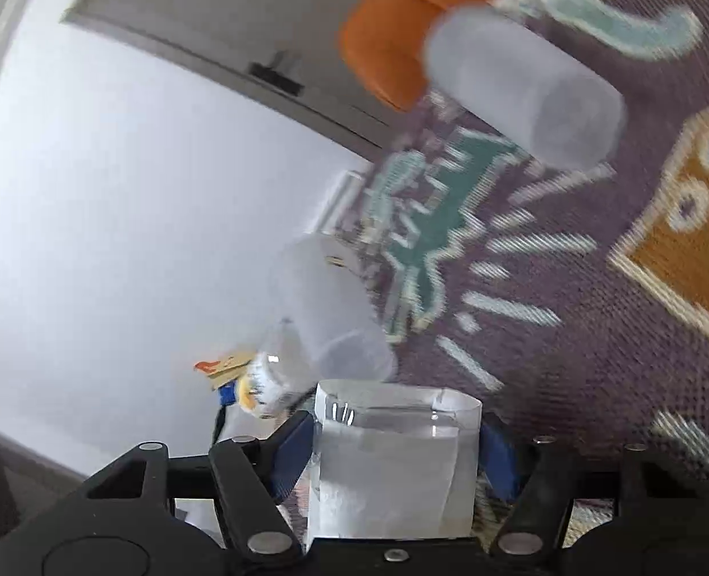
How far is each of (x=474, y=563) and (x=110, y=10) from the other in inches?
80.21

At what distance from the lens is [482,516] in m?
0.154

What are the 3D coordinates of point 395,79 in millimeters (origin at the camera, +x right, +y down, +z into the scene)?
(65, -371, 694)

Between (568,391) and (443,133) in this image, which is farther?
(443,133)

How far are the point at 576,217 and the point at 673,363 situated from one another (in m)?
0.094

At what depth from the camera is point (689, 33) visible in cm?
13.9

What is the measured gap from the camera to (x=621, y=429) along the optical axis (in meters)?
0.121

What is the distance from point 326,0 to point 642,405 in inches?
69.26

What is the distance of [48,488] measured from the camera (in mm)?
2081

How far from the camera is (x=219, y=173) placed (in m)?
1.696

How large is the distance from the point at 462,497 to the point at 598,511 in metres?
0.047

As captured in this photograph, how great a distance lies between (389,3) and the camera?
2.308 feet

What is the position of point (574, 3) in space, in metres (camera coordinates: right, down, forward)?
(0.155, -0.217, 0.235)

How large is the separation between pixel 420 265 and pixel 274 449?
23.1cm

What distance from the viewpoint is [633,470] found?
0.220 ft

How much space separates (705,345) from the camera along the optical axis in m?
0.102

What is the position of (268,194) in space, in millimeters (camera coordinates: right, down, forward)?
(-364, -396, 1760)

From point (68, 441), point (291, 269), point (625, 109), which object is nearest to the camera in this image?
point (625, 109)

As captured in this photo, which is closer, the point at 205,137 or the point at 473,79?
the point at 473,79

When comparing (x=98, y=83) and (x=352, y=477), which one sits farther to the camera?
(x=98, y=83)

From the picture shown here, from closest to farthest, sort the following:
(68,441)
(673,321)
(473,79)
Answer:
(673,321), (473,79), (68,441)

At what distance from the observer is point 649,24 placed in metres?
0.170

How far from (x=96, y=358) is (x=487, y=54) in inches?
91.95
